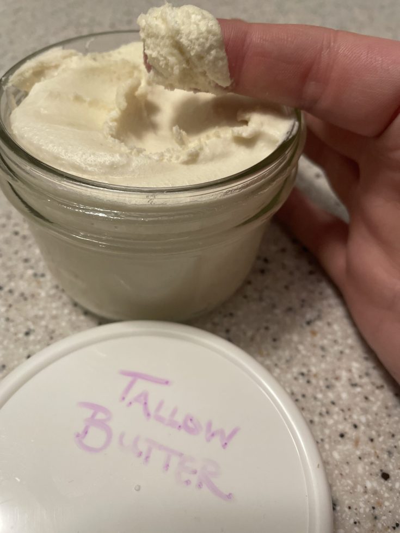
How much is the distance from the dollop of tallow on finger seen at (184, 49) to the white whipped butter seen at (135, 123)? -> 0.9 inches
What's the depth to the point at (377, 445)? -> 6.7 inches
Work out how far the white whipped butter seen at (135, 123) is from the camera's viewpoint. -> 6.6 inches
